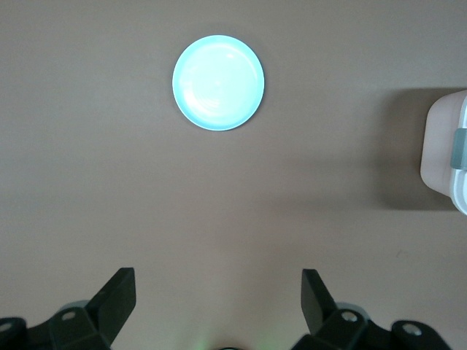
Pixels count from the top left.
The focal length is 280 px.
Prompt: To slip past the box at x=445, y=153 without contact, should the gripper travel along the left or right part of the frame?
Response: Left

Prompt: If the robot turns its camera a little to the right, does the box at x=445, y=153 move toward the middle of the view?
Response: Yes

